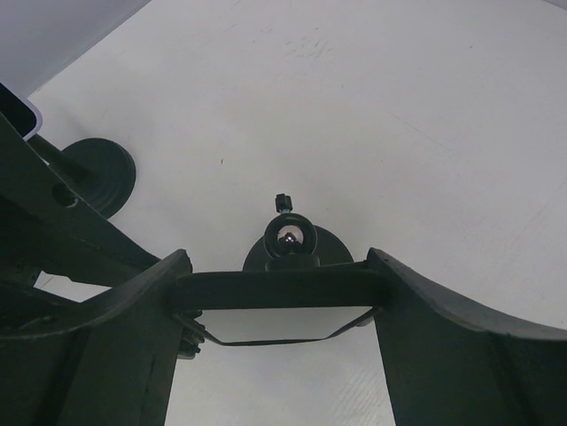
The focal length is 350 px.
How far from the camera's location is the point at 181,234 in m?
0.373

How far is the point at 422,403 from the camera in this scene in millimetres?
90

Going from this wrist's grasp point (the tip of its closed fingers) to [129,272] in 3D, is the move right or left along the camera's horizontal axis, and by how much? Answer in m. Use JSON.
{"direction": "left", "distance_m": 0.065}

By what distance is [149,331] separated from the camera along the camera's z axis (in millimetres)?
99

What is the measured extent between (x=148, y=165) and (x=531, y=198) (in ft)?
1.371

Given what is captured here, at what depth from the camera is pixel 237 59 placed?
454mm

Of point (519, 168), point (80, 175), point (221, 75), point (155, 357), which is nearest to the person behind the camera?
point (155, 357)

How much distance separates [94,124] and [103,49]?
0.131 metres

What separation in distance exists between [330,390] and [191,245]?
0.646ft

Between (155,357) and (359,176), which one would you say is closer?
(155,357)

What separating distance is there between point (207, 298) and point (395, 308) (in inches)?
2.43

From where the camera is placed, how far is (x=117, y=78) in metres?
0.466

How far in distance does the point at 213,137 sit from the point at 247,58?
0.413 ft

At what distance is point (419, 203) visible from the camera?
0.356 meters

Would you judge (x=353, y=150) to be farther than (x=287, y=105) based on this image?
No

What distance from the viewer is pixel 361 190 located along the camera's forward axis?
1.208 ft

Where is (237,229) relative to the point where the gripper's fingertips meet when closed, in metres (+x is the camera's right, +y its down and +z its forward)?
(-0.048, -0.005, 0.218)

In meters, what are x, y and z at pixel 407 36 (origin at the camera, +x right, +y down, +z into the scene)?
(0.157, -0.230, 0.437)

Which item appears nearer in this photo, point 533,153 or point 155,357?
point 155,357

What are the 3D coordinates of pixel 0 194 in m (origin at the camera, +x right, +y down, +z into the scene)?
(-0.085, -0.007, 0.102)

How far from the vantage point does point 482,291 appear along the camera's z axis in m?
0.319

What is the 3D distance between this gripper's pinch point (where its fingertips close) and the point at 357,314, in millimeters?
39

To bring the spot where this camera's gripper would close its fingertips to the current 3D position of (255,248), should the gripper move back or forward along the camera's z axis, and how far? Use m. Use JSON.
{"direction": "forward", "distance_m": 0.191}

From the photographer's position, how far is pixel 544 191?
1.136 ft

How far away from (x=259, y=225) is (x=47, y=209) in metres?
0.258

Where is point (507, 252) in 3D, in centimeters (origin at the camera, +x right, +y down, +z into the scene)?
(21.4, 3.3, 32.9)

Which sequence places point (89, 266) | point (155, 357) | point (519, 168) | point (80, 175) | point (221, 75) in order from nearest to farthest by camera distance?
point (155, 357)
point (89, 266)
point (519, 168)
point (80, 175)
point (221, 75)
